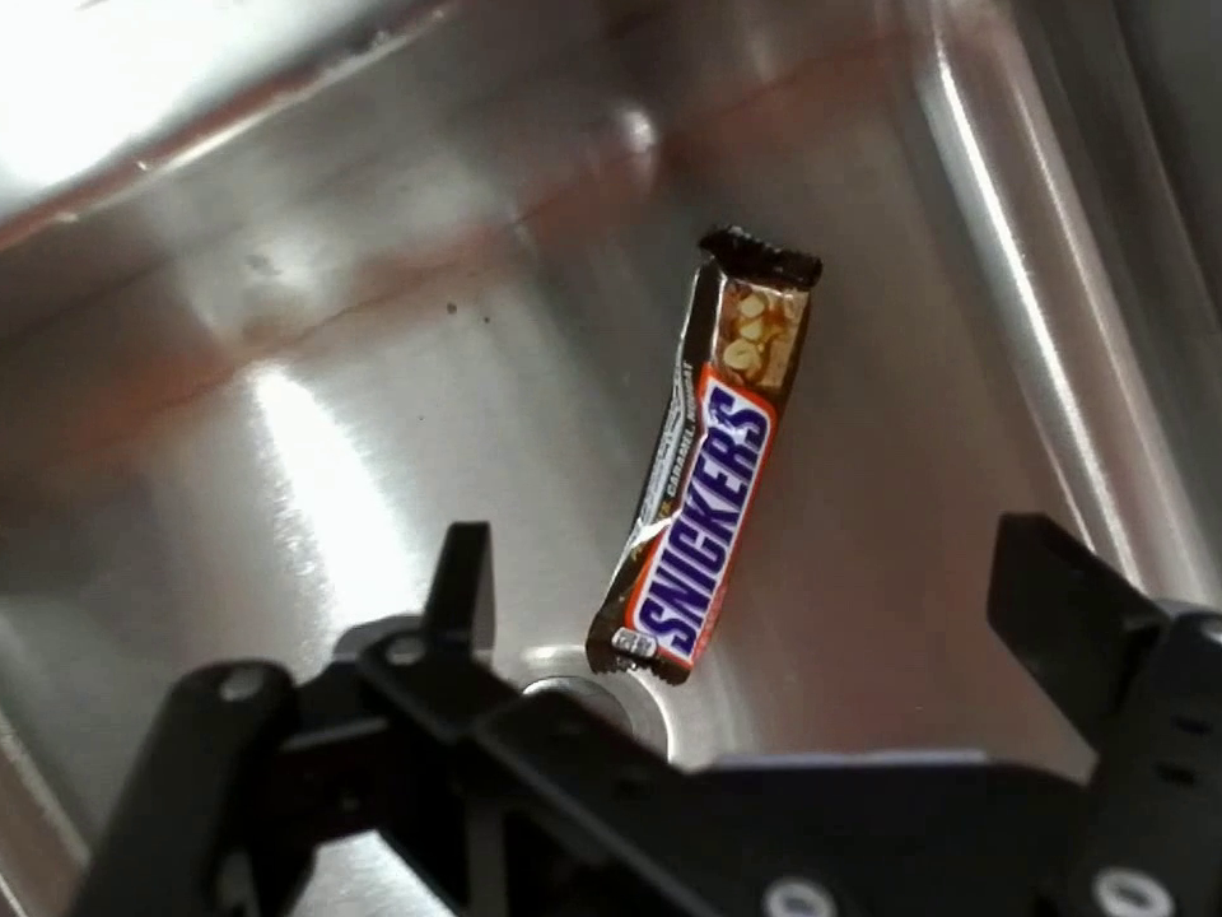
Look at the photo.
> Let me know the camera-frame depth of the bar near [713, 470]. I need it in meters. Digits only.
0.246
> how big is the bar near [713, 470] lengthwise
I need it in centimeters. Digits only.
12.2
